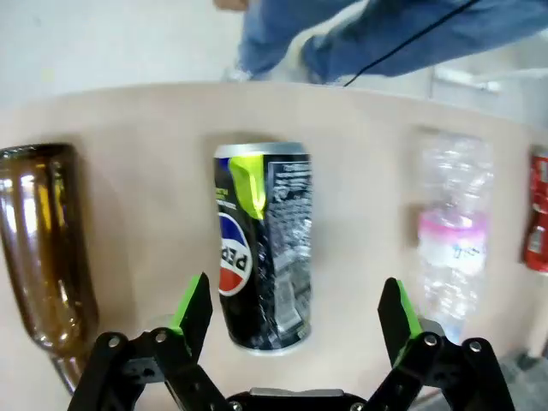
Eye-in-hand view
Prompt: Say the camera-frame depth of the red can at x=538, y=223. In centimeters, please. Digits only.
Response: 24.4

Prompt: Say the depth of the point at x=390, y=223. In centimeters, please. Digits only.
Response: 21.9

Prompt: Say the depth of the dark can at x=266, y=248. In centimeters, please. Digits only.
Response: 14.9

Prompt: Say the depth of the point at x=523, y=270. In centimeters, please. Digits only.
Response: 27.3

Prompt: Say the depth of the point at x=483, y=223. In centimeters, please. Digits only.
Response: 18.2

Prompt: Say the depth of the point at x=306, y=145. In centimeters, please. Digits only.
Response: 19.6

